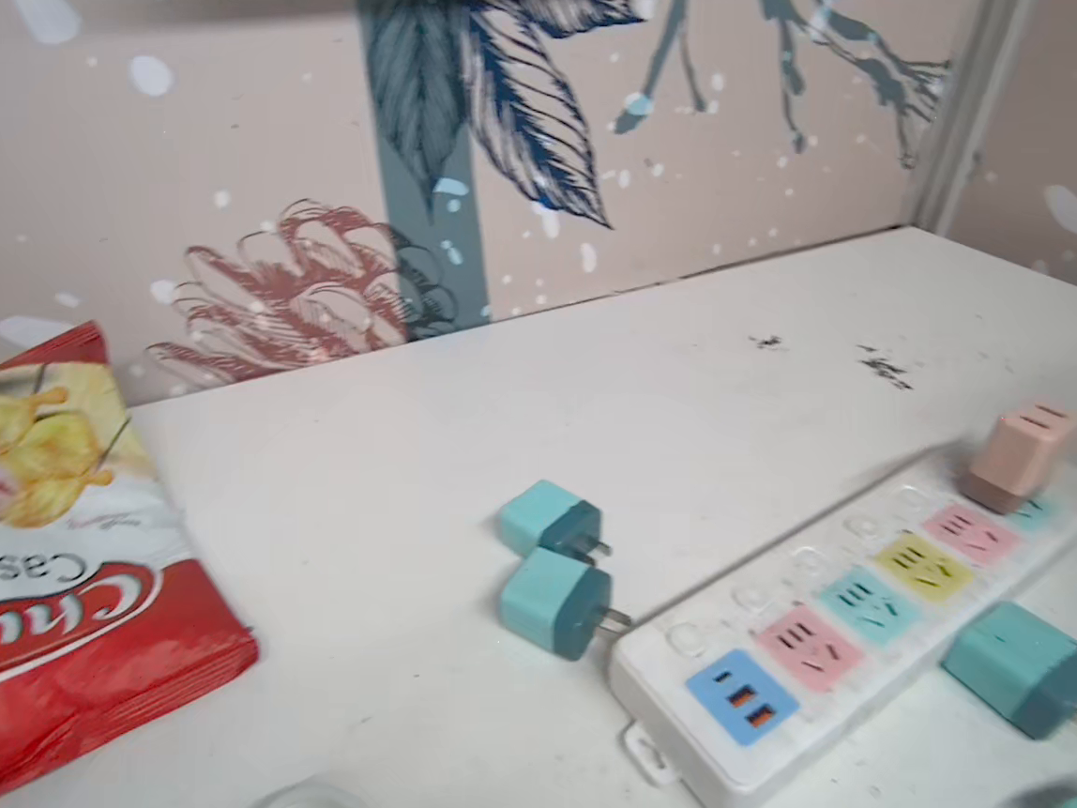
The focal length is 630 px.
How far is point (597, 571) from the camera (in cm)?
32.0
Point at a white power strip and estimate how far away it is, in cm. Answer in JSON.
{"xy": [750, 677], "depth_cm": 26.8}
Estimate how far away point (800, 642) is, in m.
0.281
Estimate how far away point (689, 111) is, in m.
0.614
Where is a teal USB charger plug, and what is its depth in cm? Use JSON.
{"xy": [1038, 677], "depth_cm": 26.9}
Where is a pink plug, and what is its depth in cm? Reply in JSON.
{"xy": [1019, 457], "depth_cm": 31.8}
